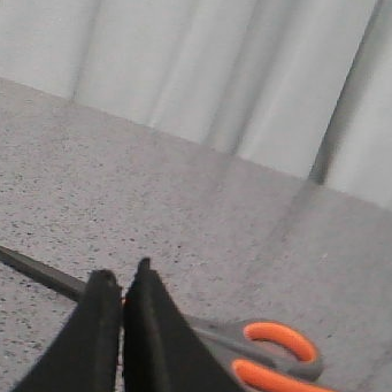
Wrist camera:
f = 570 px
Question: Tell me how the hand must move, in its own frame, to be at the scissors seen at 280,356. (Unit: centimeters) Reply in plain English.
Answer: 8.0 centimeters to the right, 12.7 centimeters down and 13.5 centimeters forward from the fingertips.

